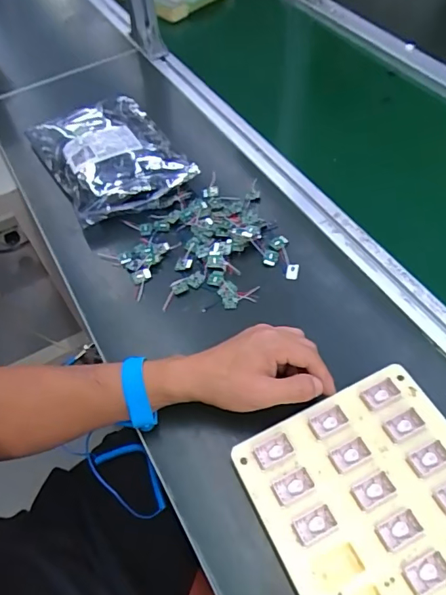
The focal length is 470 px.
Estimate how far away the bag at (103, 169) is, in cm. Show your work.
Opposite edges: (81, 108), (148, 210)
Real size ≈ 17.3 cm
Size in pixels = √((148 - 81)² + (210 - 108)²) = 122 px
Distance = focal length × real size / size in pixels = 470 × 17.3 / 122 = 66.6 cm
